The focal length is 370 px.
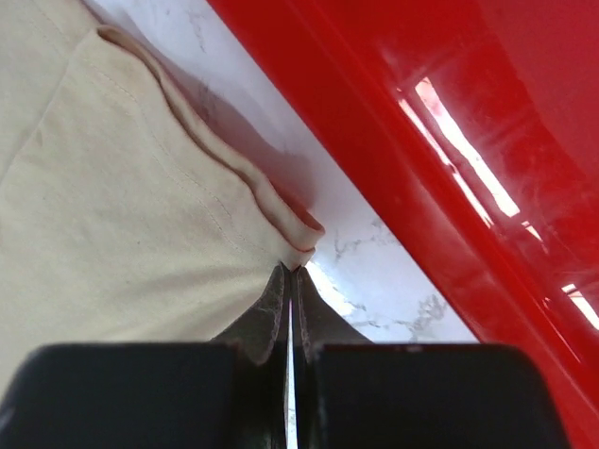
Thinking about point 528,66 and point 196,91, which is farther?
point 196,91

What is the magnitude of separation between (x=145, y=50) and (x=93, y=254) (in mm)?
102

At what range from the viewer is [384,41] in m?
0.138

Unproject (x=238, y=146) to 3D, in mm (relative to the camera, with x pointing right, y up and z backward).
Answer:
(-27, 34, -162)

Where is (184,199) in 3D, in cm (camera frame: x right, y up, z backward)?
(-5.2, 1.1, -16.6)

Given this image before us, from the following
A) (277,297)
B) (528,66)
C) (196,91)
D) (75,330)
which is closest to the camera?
(277,297)

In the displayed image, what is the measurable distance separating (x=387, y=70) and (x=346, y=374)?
0.441ft

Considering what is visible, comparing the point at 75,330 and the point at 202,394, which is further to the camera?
the point at 75,330

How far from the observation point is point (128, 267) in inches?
7.23

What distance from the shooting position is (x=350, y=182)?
0.162 meters

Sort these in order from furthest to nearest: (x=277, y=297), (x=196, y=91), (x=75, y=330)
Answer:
(x=75, y=330)
(x=196, y=91)
(x=277, y=297)

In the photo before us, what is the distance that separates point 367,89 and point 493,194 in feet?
0.223

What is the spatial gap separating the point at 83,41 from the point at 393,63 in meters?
0.125

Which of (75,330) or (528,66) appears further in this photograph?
(75,330)

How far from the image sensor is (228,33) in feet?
0.482

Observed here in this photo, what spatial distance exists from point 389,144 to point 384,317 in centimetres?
8.6

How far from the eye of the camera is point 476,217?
15.6 centimetres

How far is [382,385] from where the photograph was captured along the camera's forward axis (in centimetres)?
3.2

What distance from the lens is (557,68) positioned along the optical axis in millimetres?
134

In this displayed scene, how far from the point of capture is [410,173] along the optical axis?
0.151 meters

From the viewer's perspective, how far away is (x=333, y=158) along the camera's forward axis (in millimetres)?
157

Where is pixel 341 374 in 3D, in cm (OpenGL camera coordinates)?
(0.4, -1.3, -3.3)

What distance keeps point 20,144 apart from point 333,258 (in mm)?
158
